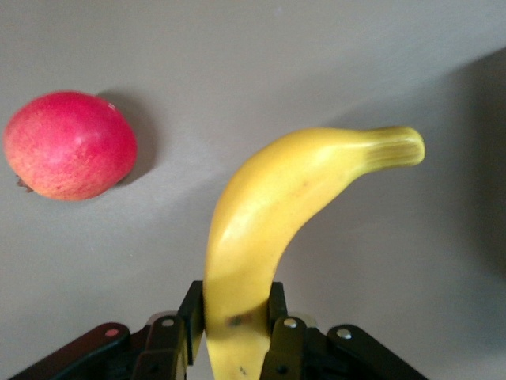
Measured across, the plain red round fruit seen at <69, 145> comes to 75 mm.
The yellow banana seen at <296, 186> sits 124 mm from the camera.
The estimated depth of the plain red round fruit seen at <69, 145> from the camera is 184 mm.
